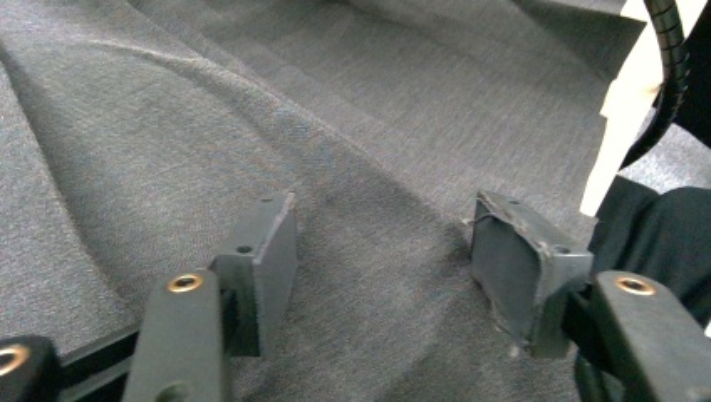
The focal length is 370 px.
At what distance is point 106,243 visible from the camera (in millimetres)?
100

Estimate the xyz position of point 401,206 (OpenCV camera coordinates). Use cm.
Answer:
(1.6, 0.2, 12.7)

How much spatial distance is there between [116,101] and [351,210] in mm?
109

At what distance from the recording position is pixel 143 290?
95mm

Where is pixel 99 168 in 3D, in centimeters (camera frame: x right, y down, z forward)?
(-8.2, -1.1, 11.6)

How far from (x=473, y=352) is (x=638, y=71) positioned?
0.716 feet

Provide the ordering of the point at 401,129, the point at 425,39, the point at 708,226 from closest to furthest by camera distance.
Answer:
the point at 401,129, the point at 425,39, the point at 708,226

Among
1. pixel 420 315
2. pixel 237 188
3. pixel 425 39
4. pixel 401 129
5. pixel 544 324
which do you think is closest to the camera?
pixel 544 324

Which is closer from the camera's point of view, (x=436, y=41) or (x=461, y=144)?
(x=461, y=144)

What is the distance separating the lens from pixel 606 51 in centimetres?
20.1

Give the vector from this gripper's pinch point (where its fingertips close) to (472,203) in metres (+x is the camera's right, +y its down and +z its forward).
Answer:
(0.035, -0.007, 0.027)

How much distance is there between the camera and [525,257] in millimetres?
80

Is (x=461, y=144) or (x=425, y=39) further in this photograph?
(x=425, y=39)

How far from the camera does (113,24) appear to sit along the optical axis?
0.171 meters

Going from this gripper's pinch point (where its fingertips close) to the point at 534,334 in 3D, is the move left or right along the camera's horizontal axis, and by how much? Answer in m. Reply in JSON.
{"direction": "right", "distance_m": 0.029}

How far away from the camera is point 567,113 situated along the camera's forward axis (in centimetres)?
18.5

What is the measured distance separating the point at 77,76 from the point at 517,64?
21.1 centimetres

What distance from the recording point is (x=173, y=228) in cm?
10.7

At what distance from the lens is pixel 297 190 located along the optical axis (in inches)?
5.04

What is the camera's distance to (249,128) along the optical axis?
143 millimetres

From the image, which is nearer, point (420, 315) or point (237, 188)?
point (420, 315)

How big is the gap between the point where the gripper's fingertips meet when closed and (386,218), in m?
0.010

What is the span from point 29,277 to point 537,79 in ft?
0.751

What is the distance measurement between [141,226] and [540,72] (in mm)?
204

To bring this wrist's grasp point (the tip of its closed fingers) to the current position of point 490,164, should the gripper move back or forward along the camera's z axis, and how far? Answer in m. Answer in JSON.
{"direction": "forward", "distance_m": 0.047}

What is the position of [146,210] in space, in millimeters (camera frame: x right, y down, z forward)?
(-63, 3, 108)
